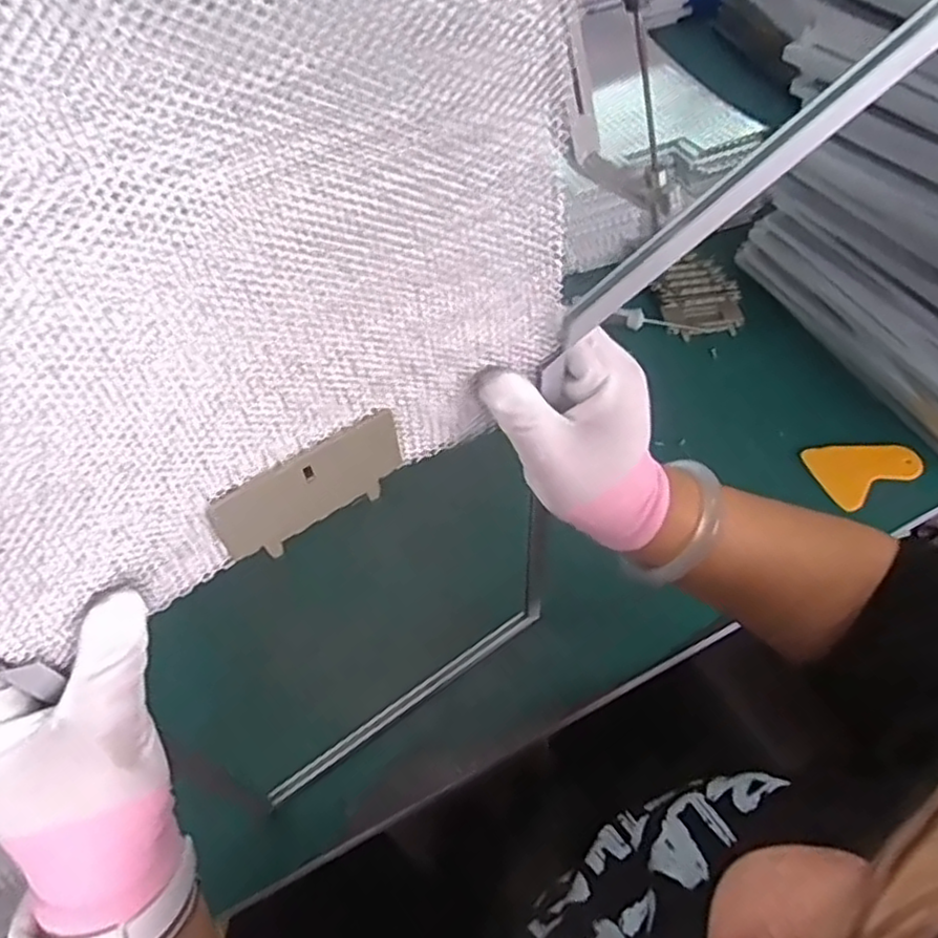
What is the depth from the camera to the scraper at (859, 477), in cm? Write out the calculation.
Opposite edges: (804, 466), (924, 464)
Real size across the view ≈ 11.5 cm
Size in the image = √((924 - 804)² + (466 - 464)²) = 120 px
Focal length ≈ 720 px
Depth = focal length × real size / size in the image = 720 × 11.5 / 120 = 69.0 cm
